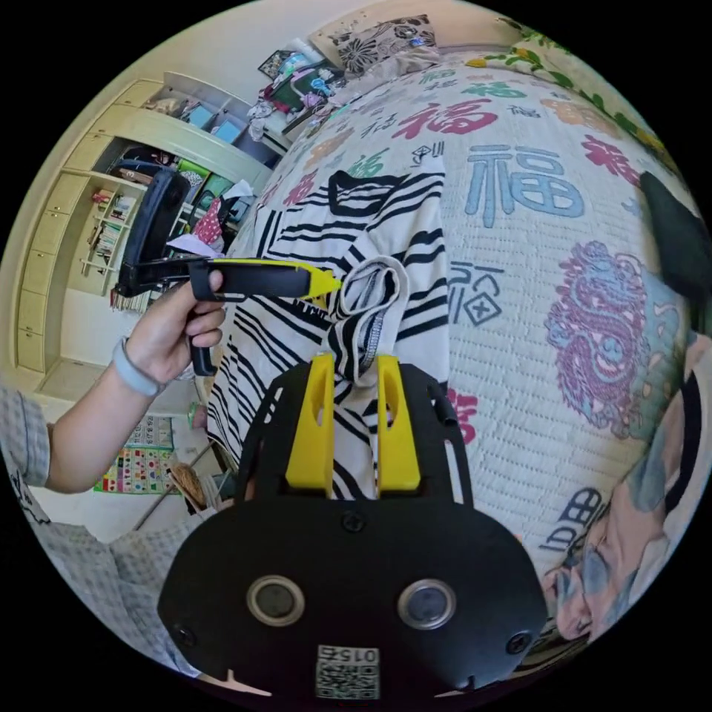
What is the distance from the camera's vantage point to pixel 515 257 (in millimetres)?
149

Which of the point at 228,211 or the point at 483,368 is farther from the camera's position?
the point at 228,211

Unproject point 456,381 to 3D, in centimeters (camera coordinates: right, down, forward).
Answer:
(9.3, 1.9, 17.5)

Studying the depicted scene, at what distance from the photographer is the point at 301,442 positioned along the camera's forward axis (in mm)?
71

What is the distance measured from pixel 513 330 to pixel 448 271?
88 millimetres

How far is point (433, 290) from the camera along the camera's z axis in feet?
0.63

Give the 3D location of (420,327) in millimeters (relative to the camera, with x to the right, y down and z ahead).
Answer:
(65, -32, 195)

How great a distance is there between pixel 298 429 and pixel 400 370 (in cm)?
5.6

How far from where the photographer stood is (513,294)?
0.491 ft

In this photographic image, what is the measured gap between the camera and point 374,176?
26.8cm

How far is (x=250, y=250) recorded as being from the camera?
580 mm

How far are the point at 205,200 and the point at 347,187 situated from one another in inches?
71.93

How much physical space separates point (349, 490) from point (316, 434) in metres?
0.18

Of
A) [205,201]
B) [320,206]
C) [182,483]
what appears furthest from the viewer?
[205,201]

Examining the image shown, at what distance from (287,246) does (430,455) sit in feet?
1.49

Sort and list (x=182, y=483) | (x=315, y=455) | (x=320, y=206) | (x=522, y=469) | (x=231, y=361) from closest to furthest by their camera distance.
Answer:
(x=315, y=455) → (x=522, y=469) → (x=320, y=206) → (x=231, y=361) → (x=182, y=483)

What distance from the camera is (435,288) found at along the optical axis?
0.19 meters

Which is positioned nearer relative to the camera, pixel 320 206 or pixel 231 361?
pixel 320 206

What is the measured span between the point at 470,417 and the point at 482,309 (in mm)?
98

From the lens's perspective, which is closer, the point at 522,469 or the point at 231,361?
the point at 522,469

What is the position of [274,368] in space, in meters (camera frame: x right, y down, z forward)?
(-0.134, 0.012, 0.336)

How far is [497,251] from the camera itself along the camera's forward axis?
160mm

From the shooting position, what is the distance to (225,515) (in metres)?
0.04
